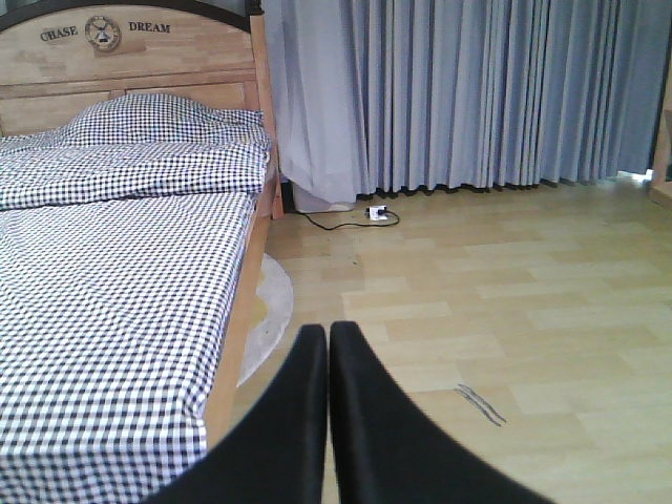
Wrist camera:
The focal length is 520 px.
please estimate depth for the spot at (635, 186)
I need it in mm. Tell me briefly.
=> In this image, the depth of the spot at (635, 186) is roughly 2848 mm.
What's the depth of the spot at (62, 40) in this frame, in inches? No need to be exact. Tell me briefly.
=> Along the camera's viewing axis, the spot at (62, 40) is 94 in out.
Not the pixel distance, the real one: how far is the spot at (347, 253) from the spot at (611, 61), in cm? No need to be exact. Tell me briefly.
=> As the crow flies, the spot at (347, 253) to the spot at (611, 61) is 173 cm.
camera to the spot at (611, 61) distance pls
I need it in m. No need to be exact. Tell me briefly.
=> The z-distance from the camera to the spot at (611, 61) is 2.70 m.
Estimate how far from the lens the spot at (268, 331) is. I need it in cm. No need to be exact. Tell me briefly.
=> The distance from the camera to the spot at (268, 331) is 176 cm.
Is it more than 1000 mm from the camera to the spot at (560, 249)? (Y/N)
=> Y.
